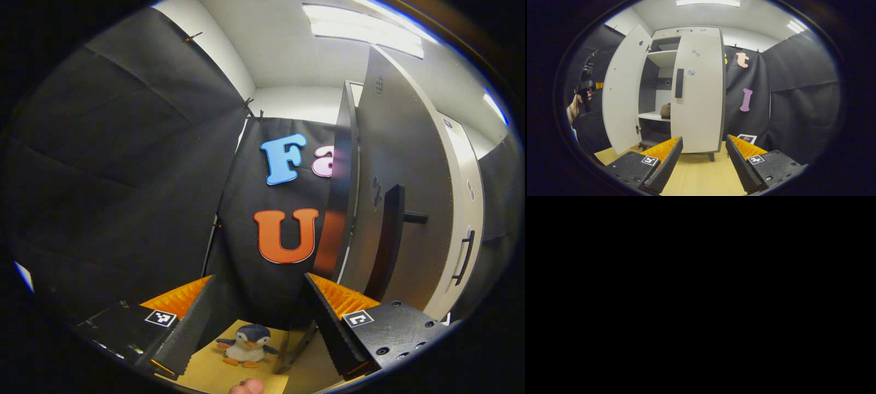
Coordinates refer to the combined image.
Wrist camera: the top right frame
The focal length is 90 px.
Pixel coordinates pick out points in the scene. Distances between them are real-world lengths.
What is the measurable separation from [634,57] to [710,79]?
0.455 m

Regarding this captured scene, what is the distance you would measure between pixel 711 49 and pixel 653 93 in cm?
57.6

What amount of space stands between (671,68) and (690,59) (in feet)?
1.219

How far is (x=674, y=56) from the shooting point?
0.574 m

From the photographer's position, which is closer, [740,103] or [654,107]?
[654,107]

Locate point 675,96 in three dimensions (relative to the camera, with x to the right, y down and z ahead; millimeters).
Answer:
(-126, -10, 428)

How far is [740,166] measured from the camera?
0.219 feet

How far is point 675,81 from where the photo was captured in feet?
1.397

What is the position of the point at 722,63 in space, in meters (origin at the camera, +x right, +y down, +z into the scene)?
(0.116, -0.217, 0.472)

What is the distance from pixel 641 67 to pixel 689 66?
320mm

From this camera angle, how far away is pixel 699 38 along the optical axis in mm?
483

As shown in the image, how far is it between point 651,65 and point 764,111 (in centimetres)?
135.7

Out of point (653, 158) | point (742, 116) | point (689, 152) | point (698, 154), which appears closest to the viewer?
point (653, 158)

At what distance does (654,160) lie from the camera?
6.2 cm

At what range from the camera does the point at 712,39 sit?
48.9 centimetres

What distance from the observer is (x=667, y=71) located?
75.7cm

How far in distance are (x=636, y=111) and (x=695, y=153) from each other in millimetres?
505

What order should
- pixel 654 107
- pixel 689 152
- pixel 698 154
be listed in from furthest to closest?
pixel 654 107, pixel 698 154, pixel 689 152

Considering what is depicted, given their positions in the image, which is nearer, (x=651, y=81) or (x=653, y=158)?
(x=653, y=158)

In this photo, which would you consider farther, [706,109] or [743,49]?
[743,49]

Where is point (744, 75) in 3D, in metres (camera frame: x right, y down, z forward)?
(0.565, -0.336, 1.090)

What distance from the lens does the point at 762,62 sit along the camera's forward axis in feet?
3.464

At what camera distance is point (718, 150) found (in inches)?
16.94
